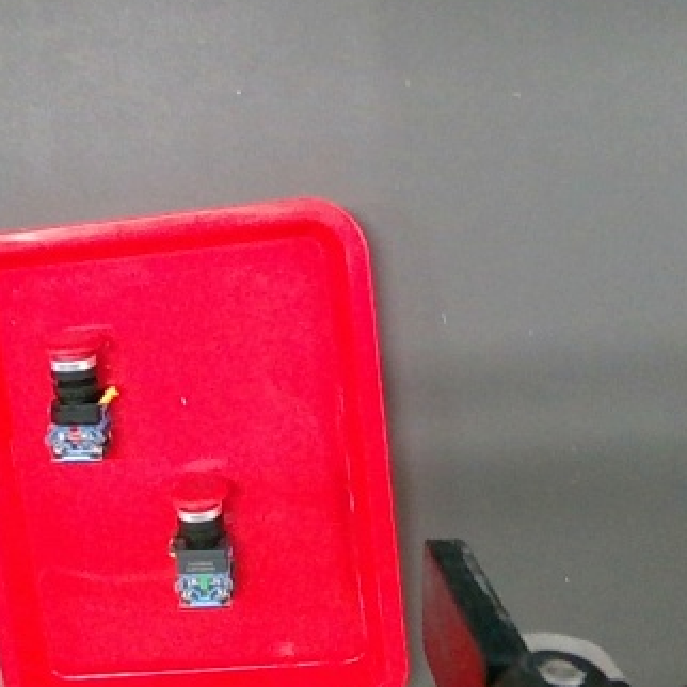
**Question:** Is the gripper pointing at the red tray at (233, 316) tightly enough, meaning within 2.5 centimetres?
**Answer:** Yes.

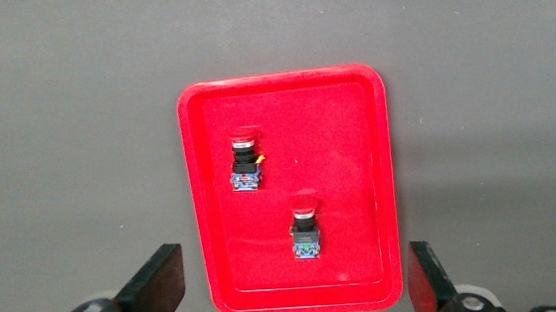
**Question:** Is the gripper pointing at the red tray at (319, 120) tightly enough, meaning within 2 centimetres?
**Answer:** No.

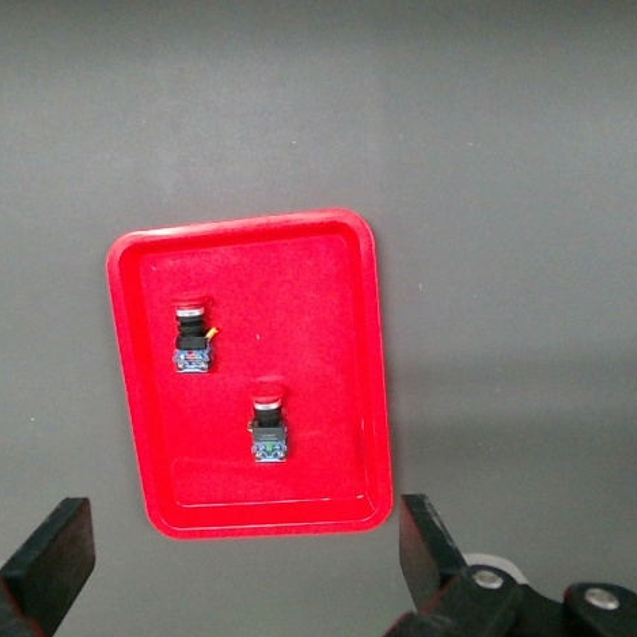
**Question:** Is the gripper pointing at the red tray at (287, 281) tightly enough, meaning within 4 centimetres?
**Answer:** No.

